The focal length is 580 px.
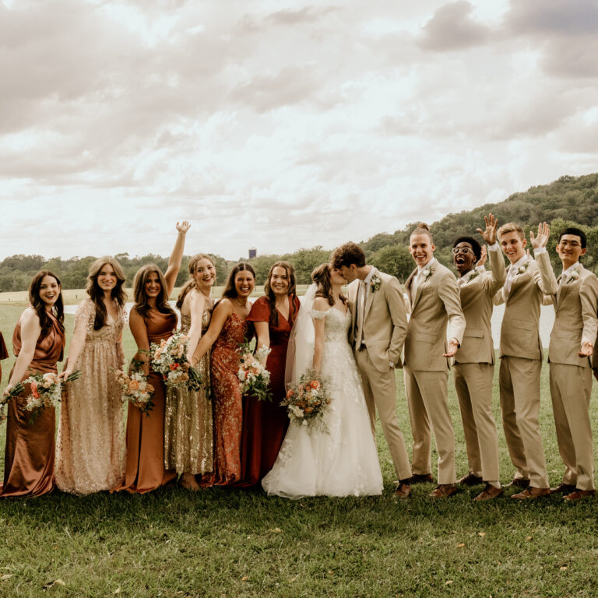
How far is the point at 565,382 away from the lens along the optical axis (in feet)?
20.0

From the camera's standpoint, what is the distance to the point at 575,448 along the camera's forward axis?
610 cm

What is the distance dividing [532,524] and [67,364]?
5.01 meters

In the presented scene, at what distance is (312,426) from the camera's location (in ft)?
21.2

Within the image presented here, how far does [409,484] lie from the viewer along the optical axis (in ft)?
21.3

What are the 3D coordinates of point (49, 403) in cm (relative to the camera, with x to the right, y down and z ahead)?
(-262, 110, 611)

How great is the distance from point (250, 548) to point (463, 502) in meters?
2.36

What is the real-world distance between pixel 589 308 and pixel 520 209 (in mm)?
68536

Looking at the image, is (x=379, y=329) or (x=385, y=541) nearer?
(x=385, y=541)

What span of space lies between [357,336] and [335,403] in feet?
2.61

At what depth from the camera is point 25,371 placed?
20.9ft

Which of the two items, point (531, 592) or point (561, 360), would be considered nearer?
point (531, 592)

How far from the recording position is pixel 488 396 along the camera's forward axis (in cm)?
632

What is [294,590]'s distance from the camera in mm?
4371

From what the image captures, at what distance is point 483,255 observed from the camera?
696 cm

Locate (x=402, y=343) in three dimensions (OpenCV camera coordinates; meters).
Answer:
(1.13, 0.49, 6.35)

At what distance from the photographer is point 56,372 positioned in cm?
664

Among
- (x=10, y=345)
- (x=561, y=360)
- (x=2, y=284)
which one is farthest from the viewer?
(x=2, y=284)

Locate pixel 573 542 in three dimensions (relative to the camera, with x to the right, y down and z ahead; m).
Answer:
(2.40, 2.13, 5.08)

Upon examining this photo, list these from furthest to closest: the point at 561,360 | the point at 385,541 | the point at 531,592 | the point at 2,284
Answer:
the point at 2,284
the point at 561,360
the point at 385,541
the point at 531,592

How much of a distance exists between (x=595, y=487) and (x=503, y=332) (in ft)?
6.39

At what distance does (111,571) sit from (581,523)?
13.8 feet

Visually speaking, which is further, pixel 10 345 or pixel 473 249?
pixel 10 345
